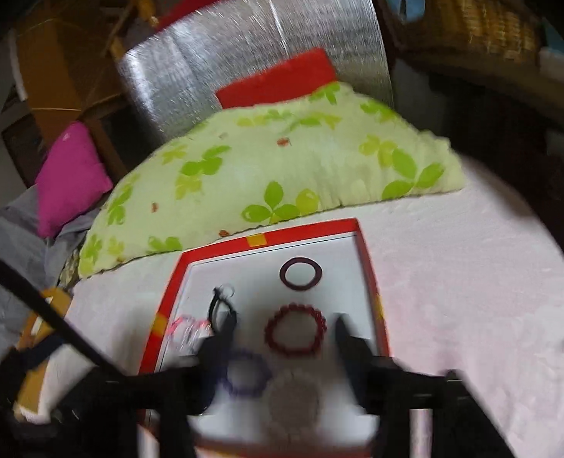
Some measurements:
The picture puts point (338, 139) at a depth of 13.1 inches.
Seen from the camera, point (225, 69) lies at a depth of 27.9 inches.
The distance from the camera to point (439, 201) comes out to 12.5 inches.
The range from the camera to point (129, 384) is 2.2 inches.
